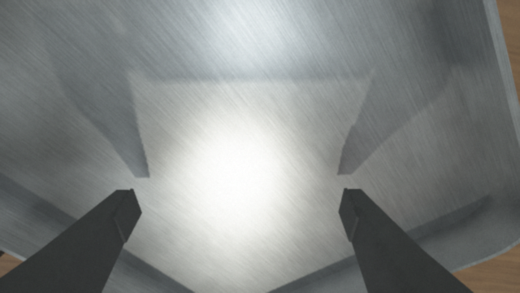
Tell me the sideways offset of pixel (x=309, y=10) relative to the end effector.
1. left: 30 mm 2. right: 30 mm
2. right: 30 mm
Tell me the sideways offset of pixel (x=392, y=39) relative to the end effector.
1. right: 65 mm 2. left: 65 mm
1. right: 65 mm
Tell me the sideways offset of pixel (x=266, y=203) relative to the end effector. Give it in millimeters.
Right: 14 mm
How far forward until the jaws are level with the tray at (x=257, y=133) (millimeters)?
17 mm
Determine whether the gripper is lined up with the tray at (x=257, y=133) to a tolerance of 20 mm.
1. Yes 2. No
2. No
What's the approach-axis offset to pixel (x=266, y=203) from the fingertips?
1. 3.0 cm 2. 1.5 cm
2. 1.5 cm
